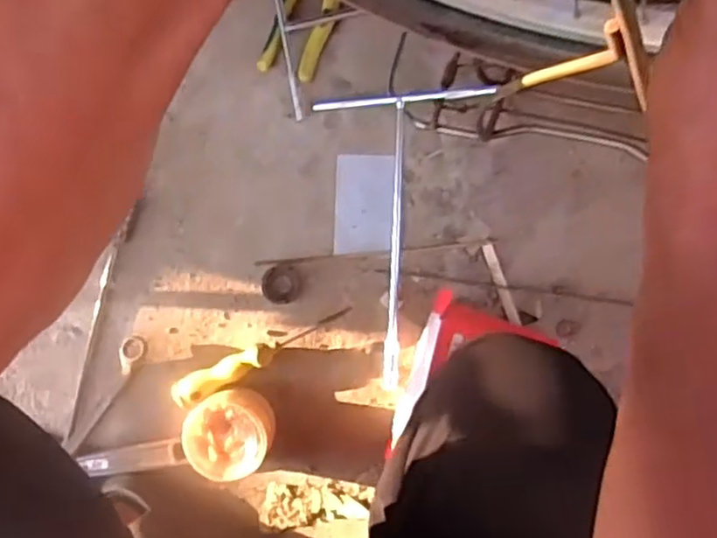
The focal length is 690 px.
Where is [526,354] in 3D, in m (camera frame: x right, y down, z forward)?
(0.118, 0.062, 0.507)

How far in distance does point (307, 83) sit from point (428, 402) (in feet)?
1.19

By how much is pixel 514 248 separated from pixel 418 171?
0.12m

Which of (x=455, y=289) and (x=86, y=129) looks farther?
(x=455, y=289)

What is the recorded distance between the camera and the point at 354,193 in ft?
2.38

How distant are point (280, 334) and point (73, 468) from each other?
303 millimetres

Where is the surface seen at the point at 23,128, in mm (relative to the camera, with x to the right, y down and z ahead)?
(-83, -35, 163)

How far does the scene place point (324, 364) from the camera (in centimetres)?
72.4

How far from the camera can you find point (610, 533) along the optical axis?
0.959ft

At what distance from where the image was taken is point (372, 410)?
2.341 feet

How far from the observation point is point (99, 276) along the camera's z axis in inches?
28.20

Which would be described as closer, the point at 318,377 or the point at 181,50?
the point at 181,50

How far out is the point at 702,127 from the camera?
0.743 ft

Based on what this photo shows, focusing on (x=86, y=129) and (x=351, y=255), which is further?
(x=351, y=255)

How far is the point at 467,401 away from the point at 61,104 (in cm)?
39.6

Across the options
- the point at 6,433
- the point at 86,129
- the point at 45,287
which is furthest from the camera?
the point at 6,433

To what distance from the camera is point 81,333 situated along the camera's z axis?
28.77 inches

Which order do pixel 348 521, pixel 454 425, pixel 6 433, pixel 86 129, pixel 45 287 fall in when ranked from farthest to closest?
pixel 348 521, pixel 454 425, pixel 6 433, pixel 45 287, pixel 86 129

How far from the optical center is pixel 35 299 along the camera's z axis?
200 mm

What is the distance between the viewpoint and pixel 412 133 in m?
0.72

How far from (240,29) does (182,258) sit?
0.798 ft

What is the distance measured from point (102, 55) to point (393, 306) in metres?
0.55

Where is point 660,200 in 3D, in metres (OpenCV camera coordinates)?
(0.099, -0.022, 0.248)
